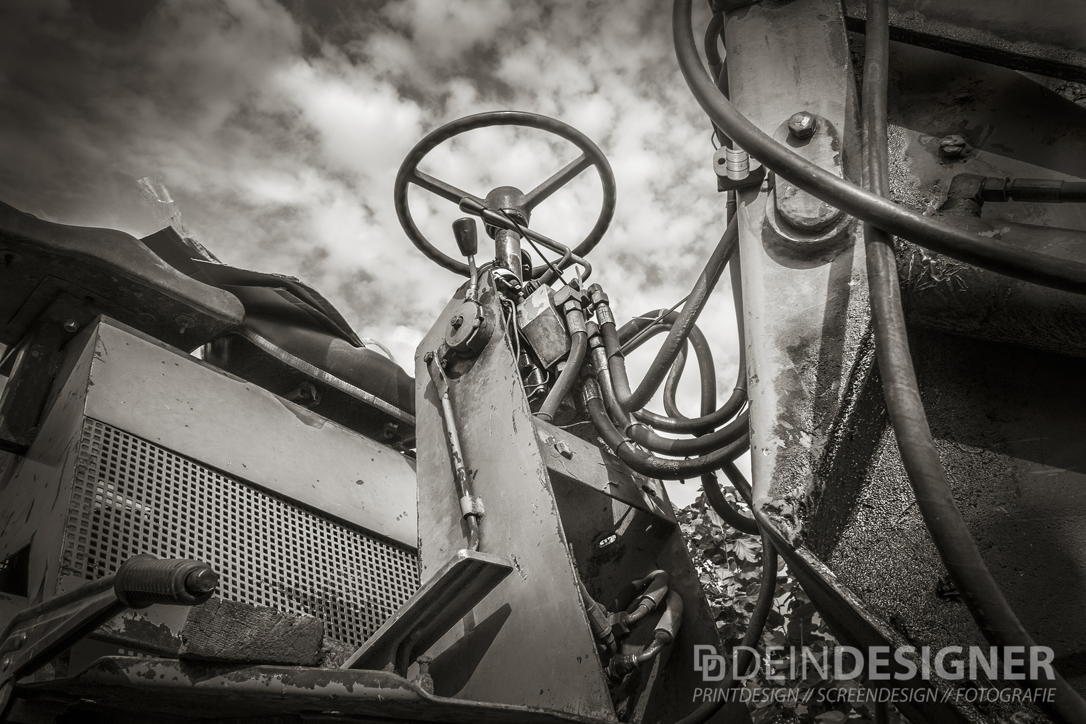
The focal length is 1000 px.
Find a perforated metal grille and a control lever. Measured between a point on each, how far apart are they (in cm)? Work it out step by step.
Perforated metal grille: pixel (228, 535), depth: about 152.1 cm
Control lever: pixel (470, 310), depth: about 161.3 cm
Difference across the image: about 50.4 cm
Depth difference = 161.3 - 152.1 = 9.2 cm
Straight-line distance = sqrt(difference across the image^2 + depth difference^2) = sqrt(50.4^2 + 9.2^2) = 51.2 cm
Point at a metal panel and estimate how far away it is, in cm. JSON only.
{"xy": [509, 532], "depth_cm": 139.5}
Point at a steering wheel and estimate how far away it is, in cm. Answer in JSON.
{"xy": [505, 191], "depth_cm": 191.9}
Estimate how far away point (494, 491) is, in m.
1.448
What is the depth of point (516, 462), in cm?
143.0
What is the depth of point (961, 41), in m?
1.143
